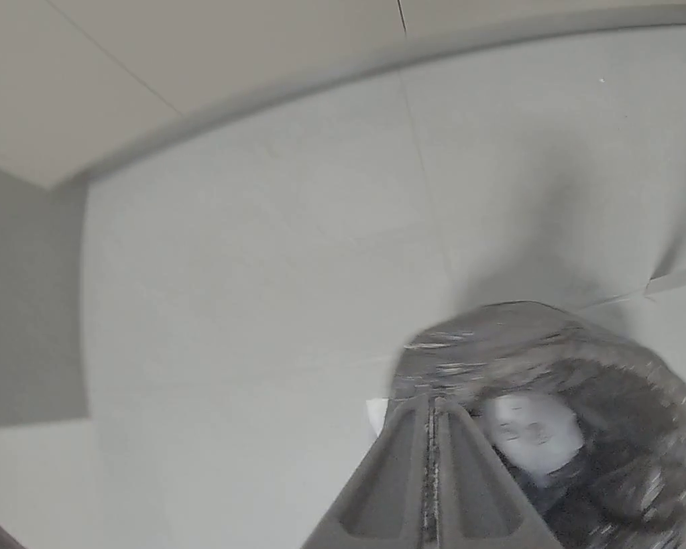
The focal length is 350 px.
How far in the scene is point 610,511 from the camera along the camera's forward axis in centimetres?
21.3

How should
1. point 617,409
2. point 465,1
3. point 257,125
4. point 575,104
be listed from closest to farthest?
point 617,409
point 465,1
point 575,104
point 257,125

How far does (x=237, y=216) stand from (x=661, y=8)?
0.848 meters

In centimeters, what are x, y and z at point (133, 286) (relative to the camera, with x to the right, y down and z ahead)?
(-41.5, 3.2, 65.9)

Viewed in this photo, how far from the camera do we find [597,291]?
38.9 centimetres

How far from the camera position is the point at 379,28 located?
1.291ft

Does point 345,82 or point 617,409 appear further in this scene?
point 345,82

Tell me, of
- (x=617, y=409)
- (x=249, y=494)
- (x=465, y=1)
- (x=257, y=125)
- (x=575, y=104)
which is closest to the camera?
(x=617, y=409)

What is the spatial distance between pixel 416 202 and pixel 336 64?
275 mm

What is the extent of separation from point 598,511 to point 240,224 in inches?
24.05

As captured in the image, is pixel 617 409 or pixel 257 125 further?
pixel 257 125

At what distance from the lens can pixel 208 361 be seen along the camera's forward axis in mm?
575

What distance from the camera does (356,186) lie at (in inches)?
20.76

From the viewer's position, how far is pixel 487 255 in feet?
1.470

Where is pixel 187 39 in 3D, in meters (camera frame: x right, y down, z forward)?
(-0.215, -0.288, 0.378)

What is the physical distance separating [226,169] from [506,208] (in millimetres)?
487

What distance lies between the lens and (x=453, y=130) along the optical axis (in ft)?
1.595

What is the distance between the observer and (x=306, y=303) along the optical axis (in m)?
0.529

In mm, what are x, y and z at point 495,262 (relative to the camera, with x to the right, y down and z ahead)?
(207, -13, 443)

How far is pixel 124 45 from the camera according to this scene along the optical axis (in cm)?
36.4

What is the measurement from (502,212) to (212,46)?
0.461m

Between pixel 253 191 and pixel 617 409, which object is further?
pixel 253 191

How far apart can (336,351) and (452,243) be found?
22.6 centimetres
